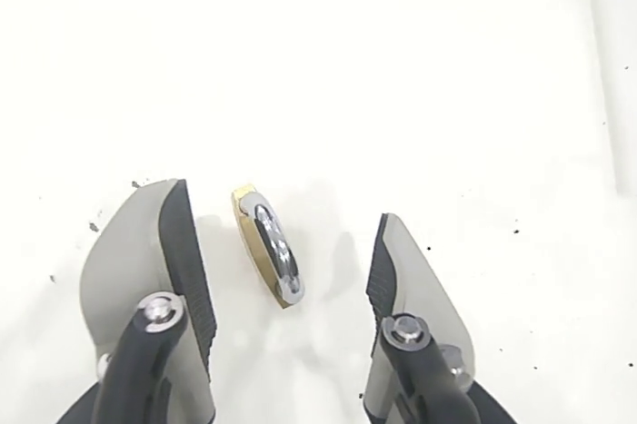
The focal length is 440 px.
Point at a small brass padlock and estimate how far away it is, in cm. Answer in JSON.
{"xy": [266, 248], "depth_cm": 15.5}
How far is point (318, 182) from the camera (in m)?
0.19
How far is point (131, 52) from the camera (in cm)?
17.6
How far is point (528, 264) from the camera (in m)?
0.20
